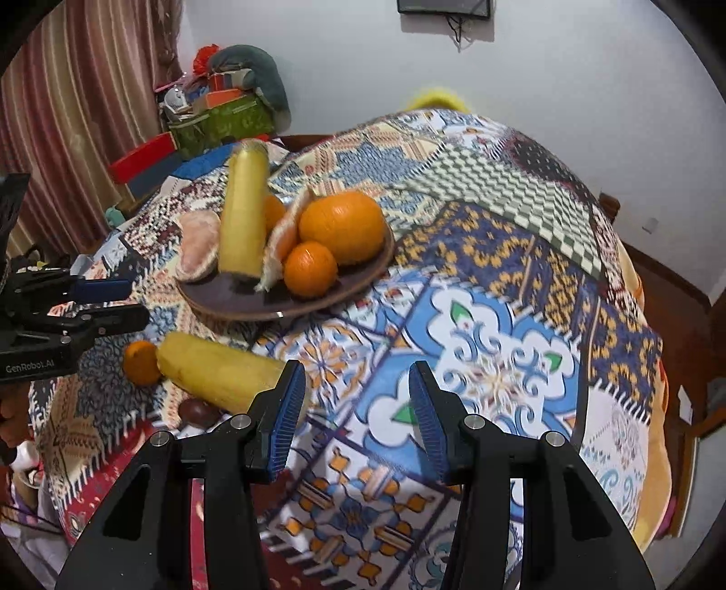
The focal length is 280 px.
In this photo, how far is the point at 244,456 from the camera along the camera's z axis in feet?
0.21

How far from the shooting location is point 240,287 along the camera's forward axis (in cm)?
21.1

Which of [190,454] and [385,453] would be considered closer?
[190,454]

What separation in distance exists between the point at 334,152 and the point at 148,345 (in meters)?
0.36

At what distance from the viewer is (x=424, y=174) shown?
0.35 m

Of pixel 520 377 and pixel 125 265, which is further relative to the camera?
pixel 125 265

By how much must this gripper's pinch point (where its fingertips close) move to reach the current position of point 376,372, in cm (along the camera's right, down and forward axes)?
(1.1, 0.4, 2.7)

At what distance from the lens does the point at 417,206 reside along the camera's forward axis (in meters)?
0.27

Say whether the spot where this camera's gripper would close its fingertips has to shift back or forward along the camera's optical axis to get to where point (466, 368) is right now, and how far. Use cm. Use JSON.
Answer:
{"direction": "forward", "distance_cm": 2.1}

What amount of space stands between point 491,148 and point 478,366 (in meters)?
0.41

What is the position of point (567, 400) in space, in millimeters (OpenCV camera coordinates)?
(135, 63, 132)

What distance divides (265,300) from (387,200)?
0.18 meters

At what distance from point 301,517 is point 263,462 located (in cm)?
7.8

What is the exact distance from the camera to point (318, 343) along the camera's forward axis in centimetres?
17.6

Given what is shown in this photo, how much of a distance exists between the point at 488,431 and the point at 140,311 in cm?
19.5

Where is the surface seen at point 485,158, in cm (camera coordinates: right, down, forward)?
(21.0, -22.9, 37.5)

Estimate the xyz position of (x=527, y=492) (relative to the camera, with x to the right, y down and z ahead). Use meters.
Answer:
(0.050, 0.056, 0.056)

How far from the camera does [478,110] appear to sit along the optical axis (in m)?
0.97

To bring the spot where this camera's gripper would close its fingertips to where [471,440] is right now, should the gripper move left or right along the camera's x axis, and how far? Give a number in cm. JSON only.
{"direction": "right", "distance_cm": 3.3}

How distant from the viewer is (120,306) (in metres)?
0.13

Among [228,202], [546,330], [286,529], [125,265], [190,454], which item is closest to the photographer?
[190,454]

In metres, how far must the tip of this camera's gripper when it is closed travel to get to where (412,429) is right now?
0.04

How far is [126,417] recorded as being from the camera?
0.14 m

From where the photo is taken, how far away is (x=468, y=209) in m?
0.25

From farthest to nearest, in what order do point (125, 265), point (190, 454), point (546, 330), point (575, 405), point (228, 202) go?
point (125, 265) → point (228, 202) → point (546, 330) → point (575, 405) → point (190, 454)

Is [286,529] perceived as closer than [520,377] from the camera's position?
Yes

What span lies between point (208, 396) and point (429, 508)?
0.435ft
